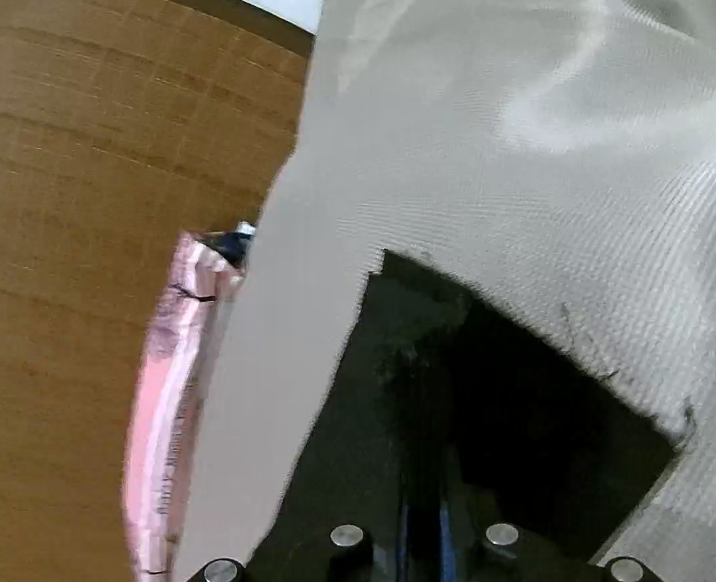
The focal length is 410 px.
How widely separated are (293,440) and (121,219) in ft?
1.670

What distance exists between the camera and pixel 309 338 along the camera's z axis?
1.087ft

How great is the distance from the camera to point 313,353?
1.040 feet

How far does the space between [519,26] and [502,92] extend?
83 millimetres

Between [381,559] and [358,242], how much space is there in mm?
260

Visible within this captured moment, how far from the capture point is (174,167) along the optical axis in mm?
604

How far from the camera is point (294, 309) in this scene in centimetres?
37.4

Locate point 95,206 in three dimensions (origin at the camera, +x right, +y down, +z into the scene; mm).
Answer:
(-433, -149, 564)

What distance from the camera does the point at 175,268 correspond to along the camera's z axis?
0.591m

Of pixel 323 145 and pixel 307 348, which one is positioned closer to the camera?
pixel 307 348

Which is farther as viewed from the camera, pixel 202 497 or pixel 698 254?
pixel 202 497

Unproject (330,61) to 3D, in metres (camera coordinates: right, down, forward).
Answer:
(-0.054, -0.354, 0.564)

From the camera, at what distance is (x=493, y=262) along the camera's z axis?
19.2cm

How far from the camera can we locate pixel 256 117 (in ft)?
2.051

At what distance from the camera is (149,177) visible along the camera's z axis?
59.1 cm

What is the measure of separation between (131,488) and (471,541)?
2.411 ft

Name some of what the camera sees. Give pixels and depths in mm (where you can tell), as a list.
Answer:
- pants (521, 398)
- mattress (554, 164): 187 mm

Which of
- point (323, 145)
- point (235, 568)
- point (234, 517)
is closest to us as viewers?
point (235, 568)
